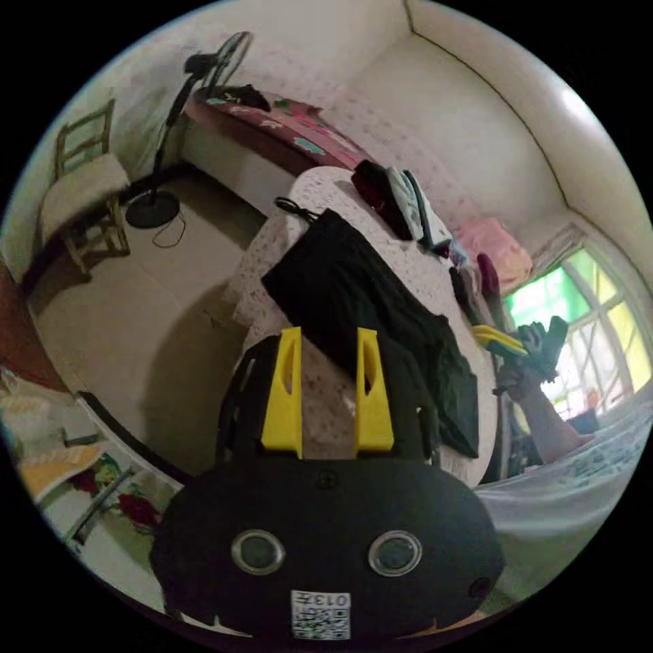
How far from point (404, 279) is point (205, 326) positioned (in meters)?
1.02

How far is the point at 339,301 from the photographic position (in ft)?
0.77

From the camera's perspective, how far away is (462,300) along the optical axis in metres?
0.82

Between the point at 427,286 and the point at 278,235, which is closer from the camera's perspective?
the point at 278,235

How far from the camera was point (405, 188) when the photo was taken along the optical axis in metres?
0.51

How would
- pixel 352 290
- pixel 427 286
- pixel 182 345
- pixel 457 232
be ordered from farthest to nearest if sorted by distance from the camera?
pixel 457 232 > pixel 182 345 > pixel 427 286 > pixel 352 290

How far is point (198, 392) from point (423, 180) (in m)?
3.45

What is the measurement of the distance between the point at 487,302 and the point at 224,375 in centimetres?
140.4

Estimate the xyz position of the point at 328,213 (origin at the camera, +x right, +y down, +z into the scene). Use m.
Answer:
(0.000, -0.202, 0.291)

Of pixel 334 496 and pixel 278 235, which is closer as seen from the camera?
pixel 334 496

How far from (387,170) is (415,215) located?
0.598ft

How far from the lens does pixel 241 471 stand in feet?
0.15

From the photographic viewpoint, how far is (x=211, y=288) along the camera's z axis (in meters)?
1.04

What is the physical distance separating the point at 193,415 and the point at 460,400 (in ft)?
3.67

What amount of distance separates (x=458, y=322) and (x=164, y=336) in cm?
145.0

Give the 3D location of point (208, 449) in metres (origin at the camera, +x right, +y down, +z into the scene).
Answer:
(-0.599, 0.591, 0.732)

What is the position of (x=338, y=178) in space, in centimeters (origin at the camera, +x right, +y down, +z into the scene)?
(3.6, -54.2, 55.3)

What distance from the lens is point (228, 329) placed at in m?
1.03

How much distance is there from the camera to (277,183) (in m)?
0.97

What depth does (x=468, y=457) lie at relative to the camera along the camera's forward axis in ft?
1.33

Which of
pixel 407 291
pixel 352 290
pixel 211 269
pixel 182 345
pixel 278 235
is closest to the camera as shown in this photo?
pixel 352 290

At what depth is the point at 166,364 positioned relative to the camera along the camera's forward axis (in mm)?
771

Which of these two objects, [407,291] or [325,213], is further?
[407,291]
